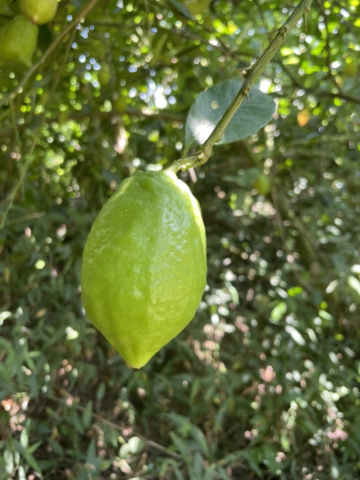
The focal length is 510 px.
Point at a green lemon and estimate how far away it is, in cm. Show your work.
Position in the image: (145, 264)
Opposite edges: (129, 364), (159, 172)
Span in the image = sqrt((159 - 129)^2 + (364 - 172)^2) = 194 px
True span ≈ 9.3 cm
Distance from the camera = focal length * true span / span in the image = 510 * 9.3 / 194 = 24.4 cm
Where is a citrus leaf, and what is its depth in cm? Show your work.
Position in the image: (218, 106)
Opposite edges: (186, 123), (273, 102)
Span in the image = sqrt((273 - 186)^2 + (123 - 102)^2) = 89 px
True span ≈ 4.9 cm
Distance from the camera = focal length * true span / span in the image = 510 * 4.9 / 89 = 28.1 cm
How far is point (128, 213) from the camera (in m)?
0.248
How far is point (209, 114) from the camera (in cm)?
28.3
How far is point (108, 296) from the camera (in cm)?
23.8
